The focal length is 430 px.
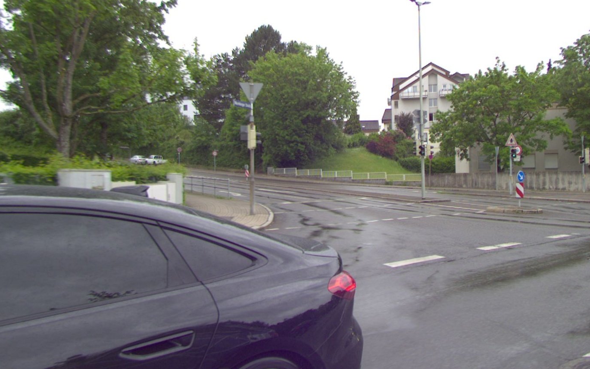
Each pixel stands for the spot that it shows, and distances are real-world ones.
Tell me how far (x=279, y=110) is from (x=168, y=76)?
33.9 m

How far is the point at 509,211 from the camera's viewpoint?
686 inches

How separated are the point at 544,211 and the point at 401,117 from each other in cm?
6085

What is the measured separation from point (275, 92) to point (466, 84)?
27.2 metres

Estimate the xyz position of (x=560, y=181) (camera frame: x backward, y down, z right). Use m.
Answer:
(-34.56, -0.21, 22.38)

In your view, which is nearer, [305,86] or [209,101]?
[305,86]

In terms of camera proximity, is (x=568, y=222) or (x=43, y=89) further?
(x=43, y=89)

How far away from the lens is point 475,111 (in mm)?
37984

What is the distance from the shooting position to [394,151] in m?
65.2

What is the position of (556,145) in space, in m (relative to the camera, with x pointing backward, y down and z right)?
(-42.67, -3.86, 27.24)

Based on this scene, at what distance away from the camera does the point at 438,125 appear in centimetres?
3895

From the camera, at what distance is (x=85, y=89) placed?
19628mm

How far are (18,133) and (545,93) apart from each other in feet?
129

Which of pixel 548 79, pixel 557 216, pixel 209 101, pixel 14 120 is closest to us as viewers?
pixel 557 216

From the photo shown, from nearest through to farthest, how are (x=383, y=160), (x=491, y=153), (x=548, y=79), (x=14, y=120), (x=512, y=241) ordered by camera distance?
(x=512, y=241)
(x=14, y=120)
(x=548, y=79)
(x=491, y=153)
(x=383, y=160)

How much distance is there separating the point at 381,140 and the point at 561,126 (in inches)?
1256

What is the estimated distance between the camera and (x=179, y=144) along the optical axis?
70162mm

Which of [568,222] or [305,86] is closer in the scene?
[568,222]

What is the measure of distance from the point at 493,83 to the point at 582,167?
1665cm

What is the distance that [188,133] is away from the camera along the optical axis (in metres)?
73.6

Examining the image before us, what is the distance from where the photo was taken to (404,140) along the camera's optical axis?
66.0m

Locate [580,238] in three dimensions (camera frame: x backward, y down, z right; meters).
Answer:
(-9.85, 1.25, 6.84)

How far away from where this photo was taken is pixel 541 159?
43.1 metres
